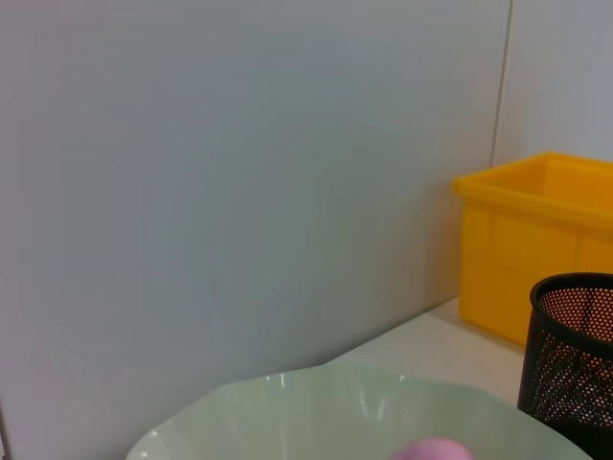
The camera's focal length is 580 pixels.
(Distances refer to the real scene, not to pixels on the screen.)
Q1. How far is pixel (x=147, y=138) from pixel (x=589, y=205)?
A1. 37.9 cm.

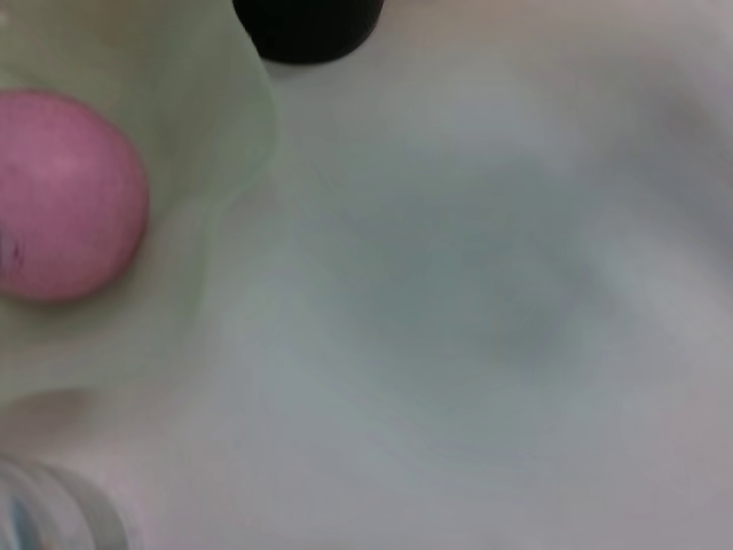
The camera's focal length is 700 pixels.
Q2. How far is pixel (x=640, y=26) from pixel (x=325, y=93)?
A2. 16.1 cm.

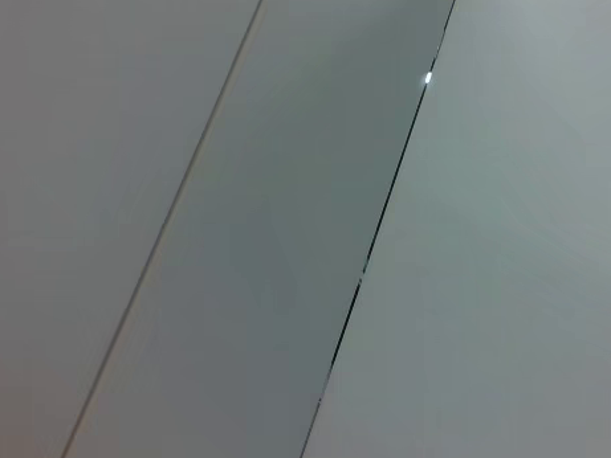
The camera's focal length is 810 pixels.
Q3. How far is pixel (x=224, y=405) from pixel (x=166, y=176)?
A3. 24.4 cm.

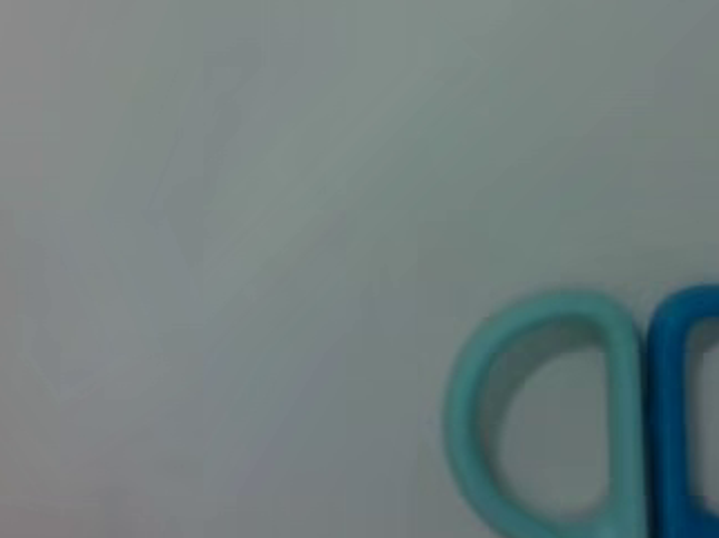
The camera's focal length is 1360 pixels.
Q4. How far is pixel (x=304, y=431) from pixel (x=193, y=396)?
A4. 1.7 cm.

